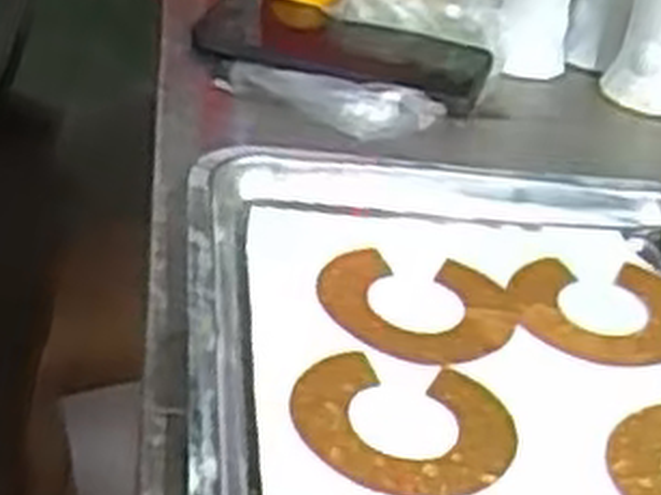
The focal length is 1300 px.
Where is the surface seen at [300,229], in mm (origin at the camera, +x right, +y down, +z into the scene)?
(-13, -8, 589)

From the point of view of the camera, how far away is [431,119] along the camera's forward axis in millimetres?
714

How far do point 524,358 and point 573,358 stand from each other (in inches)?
0.88

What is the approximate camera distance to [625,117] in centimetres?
79.2

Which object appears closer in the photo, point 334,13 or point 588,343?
point 588,343

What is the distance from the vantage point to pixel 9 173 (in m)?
2.087

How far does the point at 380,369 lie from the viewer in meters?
0.512

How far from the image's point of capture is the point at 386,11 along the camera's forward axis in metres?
0.794

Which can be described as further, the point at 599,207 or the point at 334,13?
the point at 334,13

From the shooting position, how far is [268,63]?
755 millimetres

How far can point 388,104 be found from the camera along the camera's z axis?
0.717 metres

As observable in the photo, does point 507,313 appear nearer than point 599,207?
Yes

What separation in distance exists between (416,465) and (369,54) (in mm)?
407

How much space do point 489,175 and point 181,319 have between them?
19.2 centimetres

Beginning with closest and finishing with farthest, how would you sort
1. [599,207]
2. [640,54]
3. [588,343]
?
[588,343] < [599,207] < [640,54]

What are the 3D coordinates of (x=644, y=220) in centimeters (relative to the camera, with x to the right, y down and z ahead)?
(15.2, -1.3, 62.9)

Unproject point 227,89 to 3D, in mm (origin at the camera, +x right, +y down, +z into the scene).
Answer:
(-58, -88, 739)

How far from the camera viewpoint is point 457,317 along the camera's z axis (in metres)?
0.552

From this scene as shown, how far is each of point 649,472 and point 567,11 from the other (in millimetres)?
395

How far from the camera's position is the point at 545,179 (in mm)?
632

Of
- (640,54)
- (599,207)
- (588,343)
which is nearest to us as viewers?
(588,343)

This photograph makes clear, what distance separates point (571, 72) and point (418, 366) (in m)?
0.359

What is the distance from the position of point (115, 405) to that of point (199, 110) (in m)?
0.638
